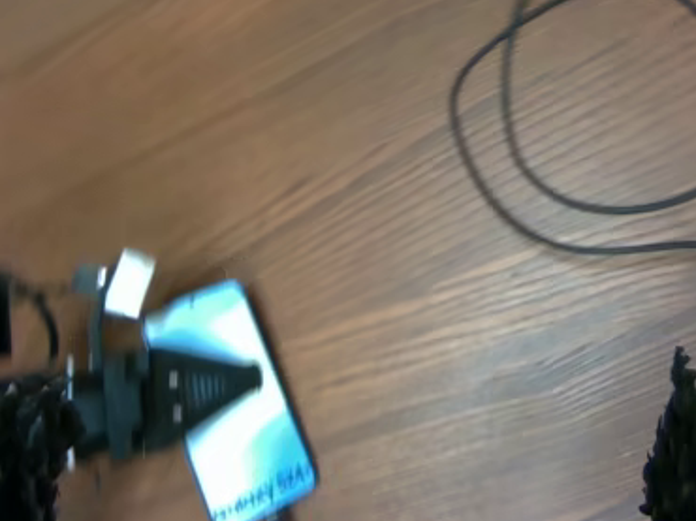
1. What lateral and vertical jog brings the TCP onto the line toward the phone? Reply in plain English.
Just 8.8 cm to the left and 27.2 cm down.
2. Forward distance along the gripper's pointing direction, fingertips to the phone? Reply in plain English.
About 24.5 cm, forward only.
